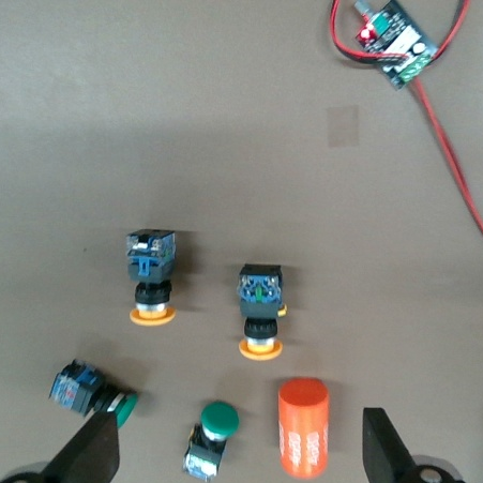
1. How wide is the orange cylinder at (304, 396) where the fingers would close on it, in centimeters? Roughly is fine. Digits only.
4
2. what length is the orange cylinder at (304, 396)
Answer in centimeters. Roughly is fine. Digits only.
9
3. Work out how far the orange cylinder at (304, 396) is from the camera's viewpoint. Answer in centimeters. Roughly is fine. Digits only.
38
